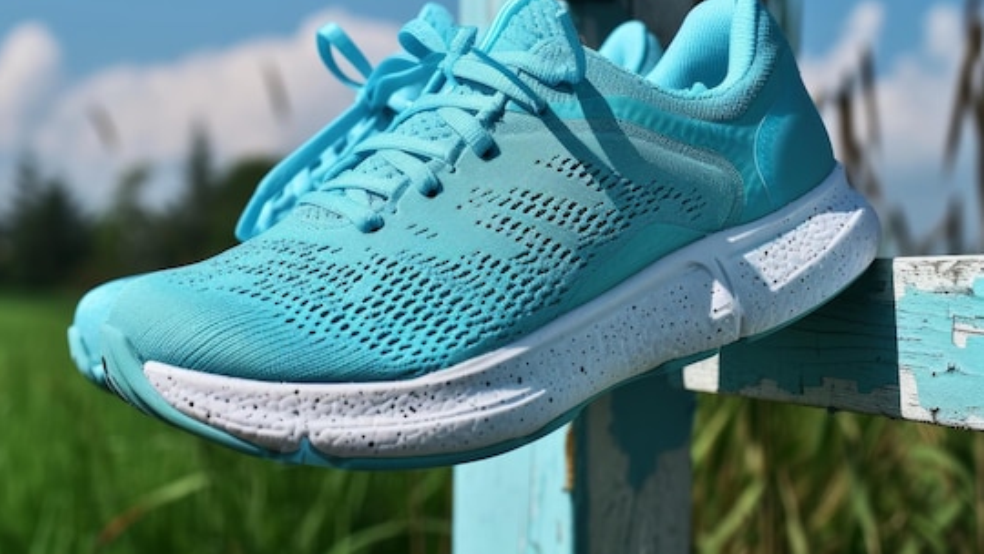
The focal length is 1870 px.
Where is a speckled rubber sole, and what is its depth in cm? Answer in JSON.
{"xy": [538, 359], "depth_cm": 58.9}
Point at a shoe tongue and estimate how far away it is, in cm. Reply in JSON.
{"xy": [538, 33], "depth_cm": 62.5}
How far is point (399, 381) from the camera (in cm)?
57.6
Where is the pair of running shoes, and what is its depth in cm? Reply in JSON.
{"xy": [496, 239], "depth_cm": 59.9}
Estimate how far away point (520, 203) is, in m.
0.606
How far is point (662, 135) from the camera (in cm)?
63.0
